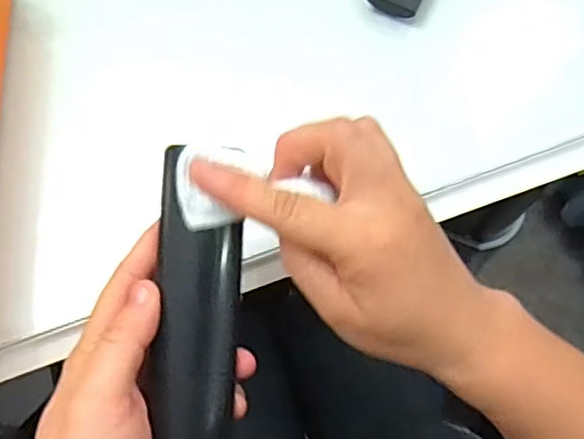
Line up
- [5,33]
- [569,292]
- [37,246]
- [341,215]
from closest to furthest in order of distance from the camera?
[341,215]
[37,246]
[5,33]
[569,292]

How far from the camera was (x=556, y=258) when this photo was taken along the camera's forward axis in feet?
3.46

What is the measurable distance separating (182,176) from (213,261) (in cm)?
4.3

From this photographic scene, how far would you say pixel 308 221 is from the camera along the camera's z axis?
0.838 ft

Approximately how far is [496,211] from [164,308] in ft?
1.49

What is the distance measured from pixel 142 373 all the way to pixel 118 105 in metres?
0.20

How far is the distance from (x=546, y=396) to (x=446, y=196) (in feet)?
0.52

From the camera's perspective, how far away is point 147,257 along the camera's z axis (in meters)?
0.28

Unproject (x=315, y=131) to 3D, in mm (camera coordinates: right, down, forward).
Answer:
(10, -38, 261)

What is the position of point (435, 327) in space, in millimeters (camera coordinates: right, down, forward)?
(63, 47, 268)

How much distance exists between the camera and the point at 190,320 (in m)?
0.28

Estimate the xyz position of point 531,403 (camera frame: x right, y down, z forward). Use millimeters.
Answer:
(109, 84, 278)

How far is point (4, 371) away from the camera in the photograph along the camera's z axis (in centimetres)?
34.3

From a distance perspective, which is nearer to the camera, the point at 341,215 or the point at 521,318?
the point at 341,215

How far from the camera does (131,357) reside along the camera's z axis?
256 mm

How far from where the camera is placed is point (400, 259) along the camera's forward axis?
257mm

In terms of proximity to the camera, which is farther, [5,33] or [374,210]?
[5,33]

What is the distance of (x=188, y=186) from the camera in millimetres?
267

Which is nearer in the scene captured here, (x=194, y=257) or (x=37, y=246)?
(x=194, y=257)

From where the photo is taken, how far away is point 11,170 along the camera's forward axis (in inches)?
14.61

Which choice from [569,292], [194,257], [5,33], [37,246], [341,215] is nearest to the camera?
[341,215]

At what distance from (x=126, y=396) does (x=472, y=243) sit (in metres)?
0.48

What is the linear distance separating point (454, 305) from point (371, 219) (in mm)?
58
